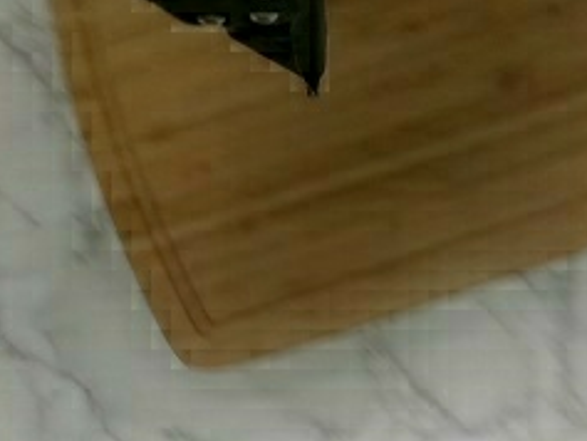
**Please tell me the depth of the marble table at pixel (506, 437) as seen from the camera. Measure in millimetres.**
377mm

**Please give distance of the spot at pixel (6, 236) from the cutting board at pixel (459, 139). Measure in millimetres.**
253mm

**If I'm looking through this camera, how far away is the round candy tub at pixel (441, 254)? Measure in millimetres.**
no round candy tub in view

